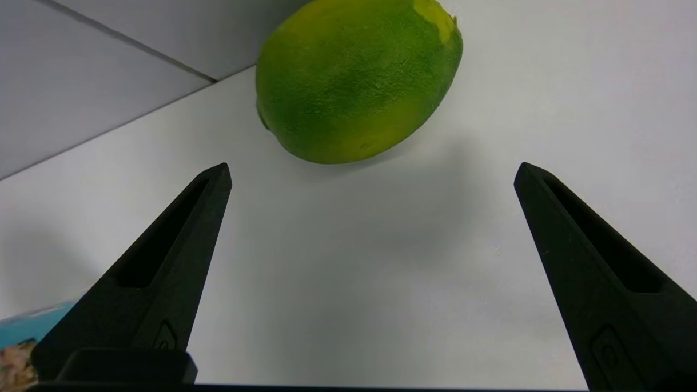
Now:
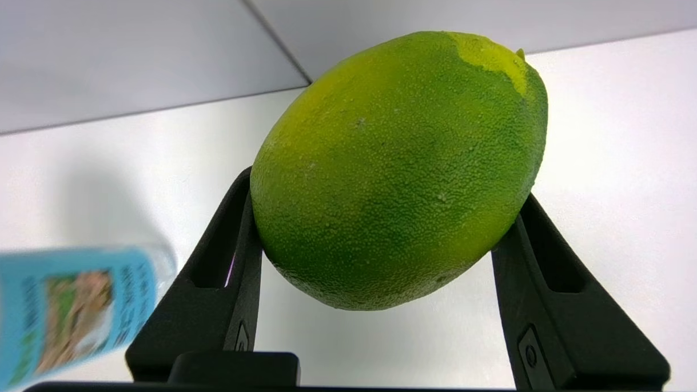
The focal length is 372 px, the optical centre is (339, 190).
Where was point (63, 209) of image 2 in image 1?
[1, 274]
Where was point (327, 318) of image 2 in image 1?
[292, 328]
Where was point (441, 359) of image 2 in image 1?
[420, 346]
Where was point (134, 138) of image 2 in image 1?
[52, 181]
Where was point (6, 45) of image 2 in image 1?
out of view
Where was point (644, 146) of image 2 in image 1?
[595, 55]
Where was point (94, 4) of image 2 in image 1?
out of view
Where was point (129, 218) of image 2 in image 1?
[69, 268]
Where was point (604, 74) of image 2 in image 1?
out of view
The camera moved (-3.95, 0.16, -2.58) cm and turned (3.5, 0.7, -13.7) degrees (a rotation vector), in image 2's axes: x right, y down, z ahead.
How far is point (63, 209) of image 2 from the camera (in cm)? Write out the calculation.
Match in image 1: (1, 274)
Lens distortion: small
With the camera's turn undone = (1, 274) rotated by (-3.5, -0.7, 13.7) degrees = (-24, 214)
Parallax in x = -24 - 63 = -87 px
Pixels from centre = -24 - 339 = -363 px
Depth = (focal length × move right - pixels from centre × move ahead) / parallax = (372 × (-3.95) - (-363) × (-2.58)) / (-87) = (-1469.4 - 936.54) / (-87) = -2405.94 / (-87) = 27.7 cm
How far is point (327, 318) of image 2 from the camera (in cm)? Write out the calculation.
Match in image 1: (292, 328)
Lens distortion: small
With the camera's turn undone = (292, 328) rotated by (-3.5, -0.7, 13.7) degrees = (251, 338)
Parallax in x = 251 - 327 = -76 px
Pixels from centre = 251 - 339 = -88 px
Depth = (focal length × move right - pixels from centre × move ahead) / parallax = (372 × (-3.95) - (-88) × (-2.58)) / (-76) = (-1469.4 - 227.04) / (-76) = -1696.44 / (-76) = 22.3 cm
